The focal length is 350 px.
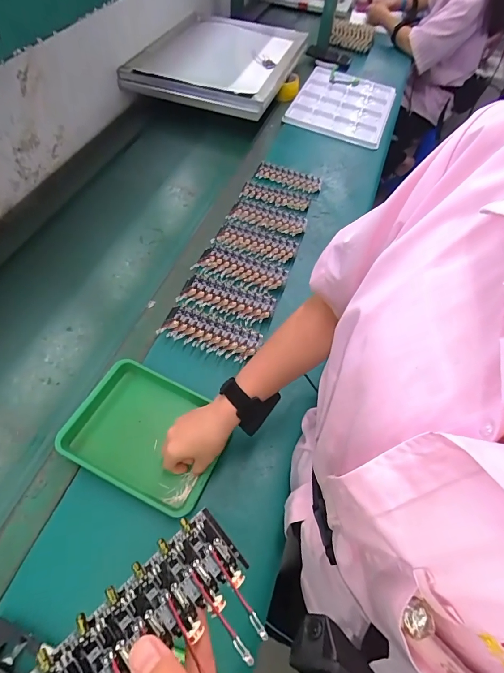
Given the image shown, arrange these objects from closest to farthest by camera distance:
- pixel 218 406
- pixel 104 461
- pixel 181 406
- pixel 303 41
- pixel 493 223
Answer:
pixel 493 223 → pixel 218 406 → pixel 104 461 → pixel 181 406 → pixel 303 41

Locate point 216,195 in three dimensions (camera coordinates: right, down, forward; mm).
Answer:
(-85, -341, 841)

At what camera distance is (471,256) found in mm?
198

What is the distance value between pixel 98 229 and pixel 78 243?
59 millimetres

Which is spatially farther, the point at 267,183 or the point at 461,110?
the point at 461,110

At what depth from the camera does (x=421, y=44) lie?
1.202m

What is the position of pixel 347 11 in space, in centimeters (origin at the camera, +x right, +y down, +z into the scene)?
(40.0, -135.6, 145.7)

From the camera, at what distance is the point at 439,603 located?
18.6 centimetres

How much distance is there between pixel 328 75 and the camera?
3.684 ft

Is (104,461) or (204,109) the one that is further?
(204,109)

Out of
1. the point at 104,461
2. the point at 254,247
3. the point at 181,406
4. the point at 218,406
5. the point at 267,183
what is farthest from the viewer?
the point at 267,183

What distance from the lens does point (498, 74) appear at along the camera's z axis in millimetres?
1749

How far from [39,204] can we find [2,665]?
2.664 ft

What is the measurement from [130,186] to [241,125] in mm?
355

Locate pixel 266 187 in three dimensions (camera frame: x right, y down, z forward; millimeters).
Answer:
(35, -361, 847)

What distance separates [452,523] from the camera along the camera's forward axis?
0.182 metres

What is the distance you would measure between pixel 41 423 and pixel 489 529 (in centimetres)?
57.4

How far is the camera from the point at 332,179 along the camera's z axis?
0.909 metres

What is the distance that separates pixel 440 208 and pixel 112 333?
0.577 m

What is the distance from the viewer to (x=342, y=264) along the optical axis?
342mm

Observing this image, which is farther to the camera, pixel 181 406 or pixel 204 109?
pixel 204 109

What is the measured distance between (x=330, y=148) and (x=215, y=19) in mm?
726

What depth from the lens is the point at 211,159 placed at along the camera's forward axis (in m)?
1.011
